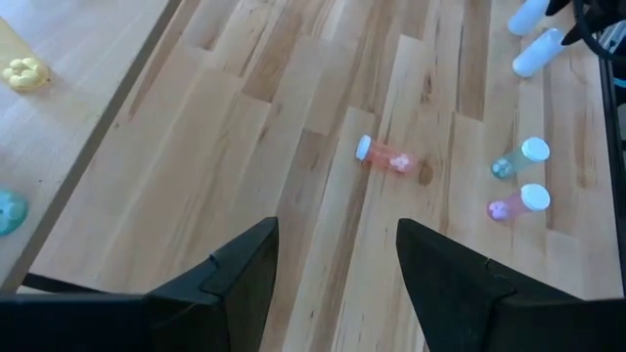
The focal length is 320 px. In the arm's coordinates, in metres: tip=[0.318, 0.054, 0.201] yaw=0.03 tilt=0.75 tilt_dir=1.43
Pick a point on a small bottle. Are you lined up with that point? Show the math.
Small bottle: pixel (531, 153)
Spot straight below the gripper: (294, 282)
Offset right in the picture ≈ 0.243 m
Offset up in the picture ≈ 0.126 m
Picture right, in the arm's axes = (cos(yaw), sin(yaw)) = (cos(0.03), sin(0.03)) = (1.000, 0.030)
Picture up, in the arm's axes = (-sin(yaw), cos(yaw)) = (-0.030, 1.000)
Move = offset right × picture right + offset up × picture up = 0.243 × (1.000, 0.030) + 0.126 × (-0.030, 1.000) = (0.239, 0.133) m
Goal = tip + move = (0.318, 0.054) + (0.239, 0.133) = (0.557, 0.187) m
Length of the move = √(0.239² + 0.133²) = 0.274 m
Lined up (within 0.02 m)? 0.274 ≥ 0.02, so no
